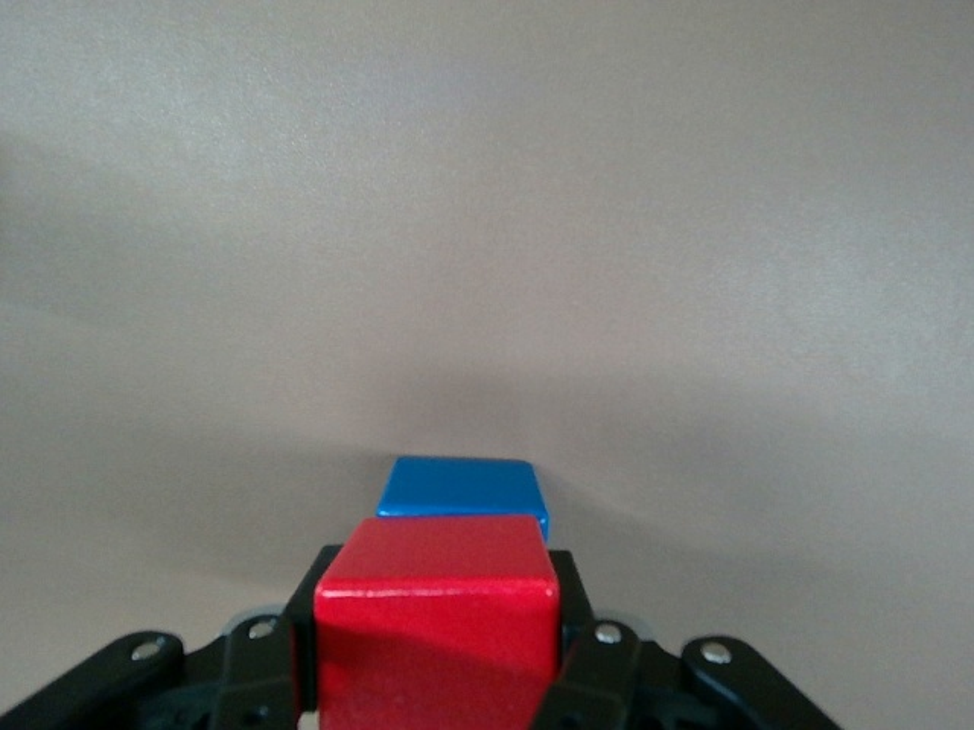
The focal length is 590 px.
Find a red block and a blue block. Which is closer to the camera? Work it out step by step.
Red block: pixel (437, 619), depth: about 12.4 cm
Blue block: pixel (428, 485), depth: about 18.3 cm
Comparison: 12.4 < 18.3
Closer to the camera: red block
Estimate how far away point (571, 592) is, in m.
0.132
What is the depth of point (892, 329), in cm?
21.1
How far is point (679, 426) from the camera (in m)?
0.212
